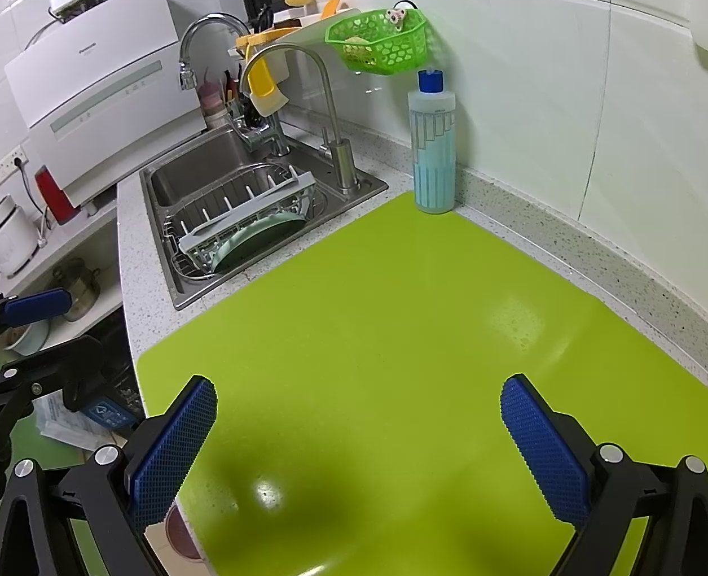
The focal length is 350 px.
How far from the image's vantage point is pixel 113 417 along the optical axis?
1.05 meters

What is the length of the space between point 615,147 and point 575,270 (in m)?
0.17

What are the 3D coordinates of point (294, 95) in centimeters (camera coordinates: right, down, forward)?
(-15.5, -49.3, 78.9)

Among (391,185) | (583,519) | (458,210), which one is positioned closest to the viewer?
(583,519)

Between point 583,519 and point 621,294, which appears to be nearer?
point 583,519

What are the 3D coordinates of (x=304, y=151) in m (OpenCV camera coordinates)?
(-0.113, -0.307, 0.739)

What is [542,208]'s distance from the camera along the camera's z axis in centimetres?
38.8

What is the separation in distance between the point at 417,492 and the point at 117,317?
137.9 centimetres

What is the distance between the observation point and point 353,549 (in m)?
0.23

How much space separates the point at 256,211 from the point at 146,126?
76.8 centimetres

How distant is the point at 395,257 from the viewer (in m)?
0.46

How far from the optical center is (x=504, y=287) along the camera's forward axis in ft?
1.28

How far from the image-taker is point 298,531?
248mm

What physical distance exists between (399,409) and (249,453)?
155 millimetres

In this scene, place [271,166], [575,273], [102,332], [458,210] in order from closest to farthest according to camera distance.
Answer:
[575,273] < [458,210] < [271,166] < [102,332]

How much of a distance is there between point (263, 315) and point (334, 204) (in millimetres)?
240

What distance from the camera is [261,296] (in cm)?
44.7

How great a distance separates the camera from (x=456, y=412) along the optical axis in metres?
0.30

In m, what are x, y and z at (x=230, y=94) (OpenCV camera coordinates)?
(-0.458, -0.708, 1.079)

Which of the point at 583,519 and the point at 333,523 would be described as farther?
the point at 333,523

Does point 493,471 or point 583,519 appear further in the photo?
point 493,471

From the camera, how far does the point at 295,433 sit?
1.034ft

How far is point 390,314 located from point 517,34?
1.181 ft
